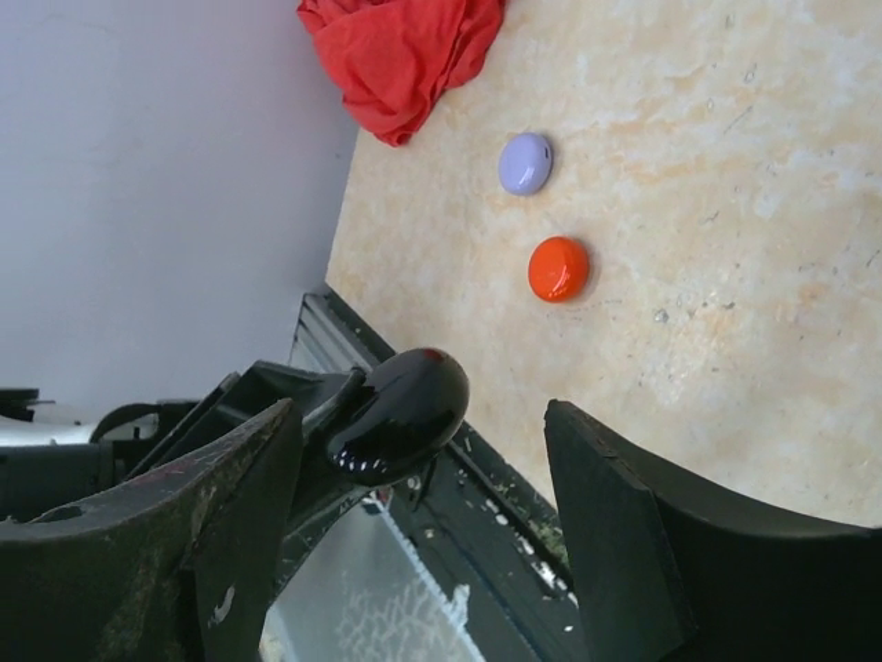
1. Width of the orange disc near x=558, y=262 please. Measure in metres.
0.044m
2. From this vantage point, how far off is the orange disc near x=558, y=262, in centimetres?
38.6cm
